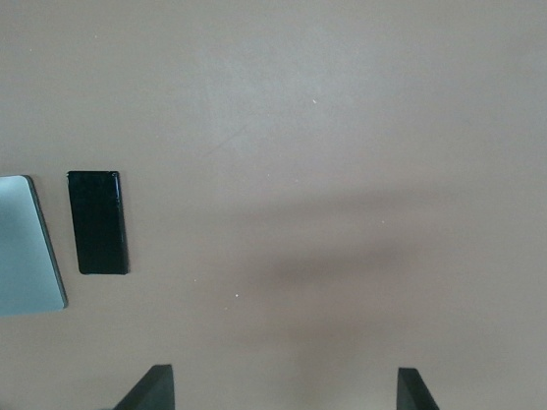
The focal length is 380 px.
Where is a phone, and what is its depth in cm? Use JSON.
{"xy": [97, 222], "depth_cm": 56.7}
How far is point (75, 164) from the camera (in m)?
0.55
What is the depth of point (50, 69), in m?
0.52
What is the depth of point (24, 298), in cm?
59.2
